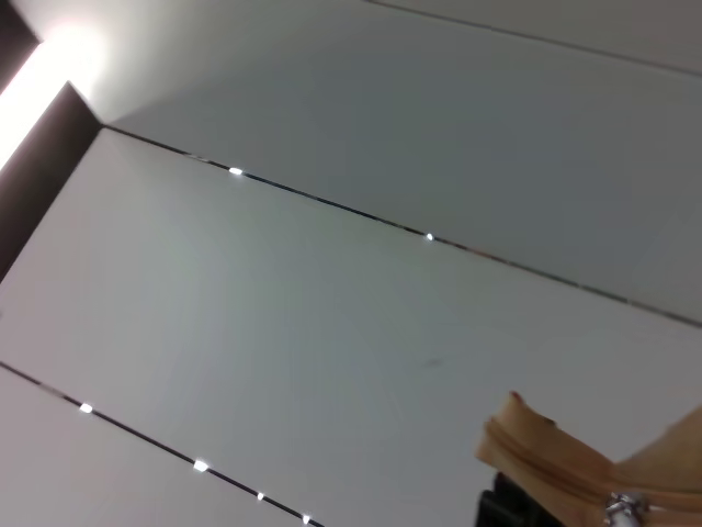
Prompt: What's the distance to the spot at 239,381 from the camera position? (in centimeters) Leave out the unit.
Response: 89.6

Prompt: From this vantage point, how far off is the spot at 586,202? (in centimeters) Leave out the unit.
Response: 70.2

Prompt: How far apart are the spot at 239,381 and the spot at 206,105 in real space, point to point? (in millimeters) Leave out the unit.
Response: 372

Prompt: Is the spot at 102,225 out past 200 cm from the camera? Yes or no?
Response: no

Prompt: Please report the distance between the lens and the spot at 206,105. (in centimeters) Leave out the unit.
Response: 89.1

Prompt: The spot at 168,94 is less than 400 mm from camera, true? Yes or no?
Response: no

